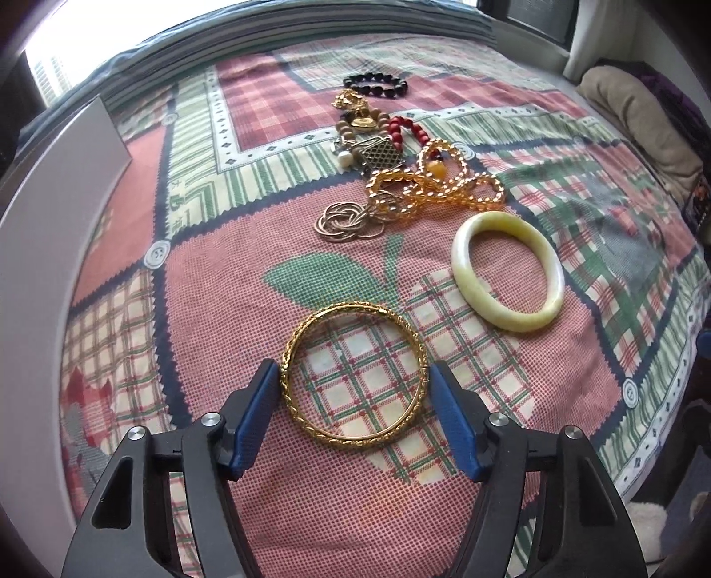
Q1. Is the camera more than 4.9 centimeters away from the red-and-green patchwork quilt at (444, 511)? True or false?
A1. true

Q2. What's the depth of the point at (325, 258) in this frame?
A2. 15 centimeters

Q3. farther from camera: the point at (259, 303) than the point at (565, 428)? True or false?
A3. true

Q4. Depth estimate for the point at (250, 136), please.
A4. 21 centimeters

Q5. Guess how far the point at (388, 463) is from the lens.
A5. 10 centimeters

